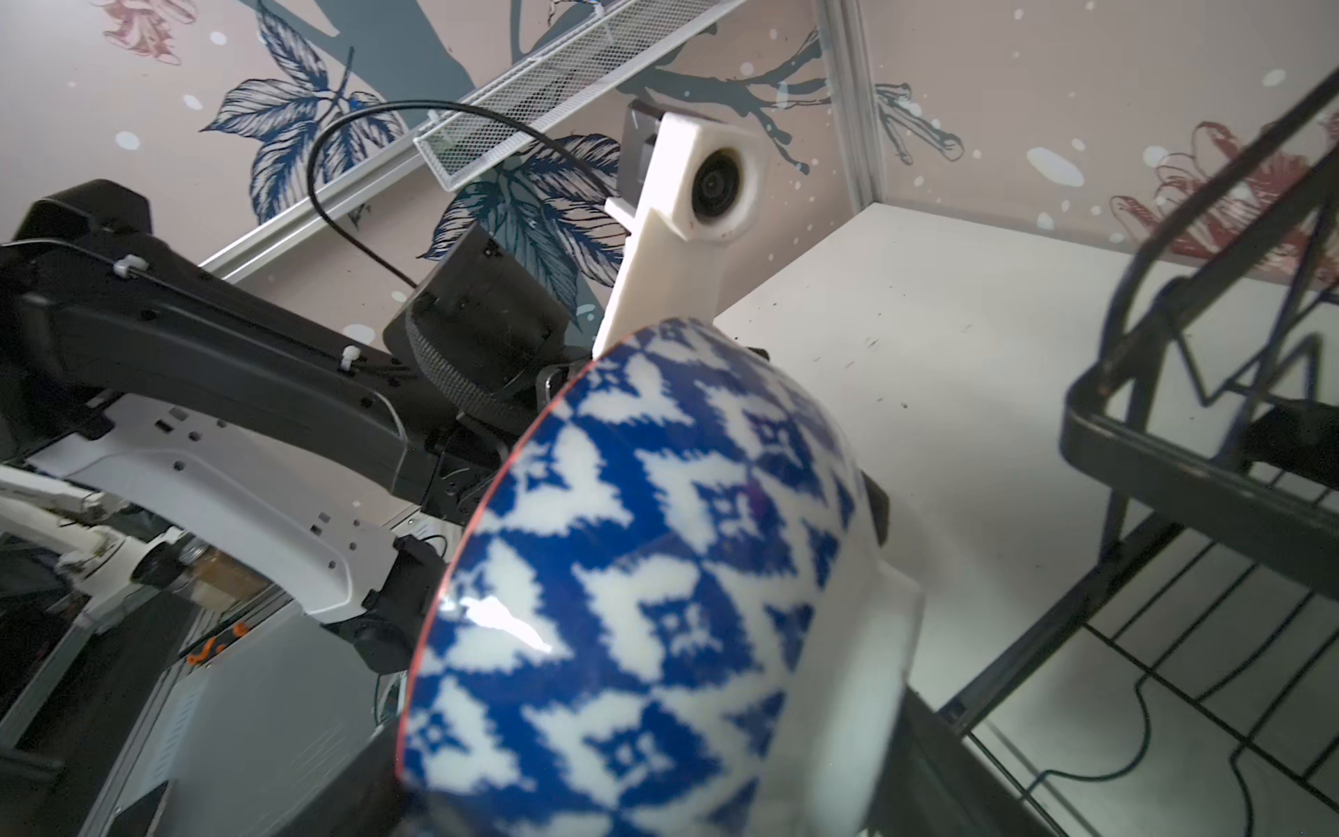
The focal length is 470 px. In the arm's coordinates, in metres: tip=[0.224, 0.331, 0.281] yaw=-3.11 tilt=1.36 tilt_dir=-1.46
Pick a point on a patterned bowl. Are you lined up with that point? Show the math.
Patterned bowl: pixel (653, 580)
Spot straight below the gripper: (668, 681)
Offset right in the image ≈ 0.017 m (as if seen from straight overhead; perspective puts the point's pixel left of the landing spot)
Offset up in the image ≈ -0.008 m (as if seen from straight overhead; perspective puts the point's pixel above the landing spot)
Image right, in the arm's axes = (cos(yaw), sin(yaw)) = (cos(-3.11), sin(-3.11)) = (-1.000, -0.032)
Image up, in the arm's axes = (-sin(yaw), cos(yaw)) = (0.032, -1.000)
Move = offset right · image right + offset up · image up = 0.017 · (-1.000, -0.032) + (-0.008) · (0.032, -1.000) = (-0.017, 0.007) m
New position = tip + move = (0.224, 0.331) + (-0.017, 0.007) = (0.207, 0.338) m
Distance to move = √((-0.017)² + 0.007²) = 0.018 m
Lined up (within 0.02 m)? 0.018 < 0.02, so yes
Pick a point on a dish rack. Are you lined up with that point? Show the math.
Dish rack: pixel (1159, 472)
Spot straight below the gripper: (668, 681)
Offset right in the image ≈ 0.113 m
Offset up in the image ≈ 0.034 m
Image right, in the arm's axes = (cos(yaw), sin(yaw)) = (cos(-3.11), sin(-3.11)) = (-1.000, -0.032)
Image up, in the arm's axes = (-sin(yaw), cos(yaw)) = (0.032, -1.000)
Move = offset right · image right + offset up · image up = 0.113 · (-1.000, -0.032) + 0.034 · (0.032, -1.000) = (-0.112, -0.038) m
New position = tip + move = (0.224, 0.331) + (-0.112, -0.038) = (0.112, 0.293) m
Distance to move = √((-0.112)² + (-0.038)²) = 0.118 m
Lined up (within 0.02 m)? 0.118 ≥ 0.02, so no
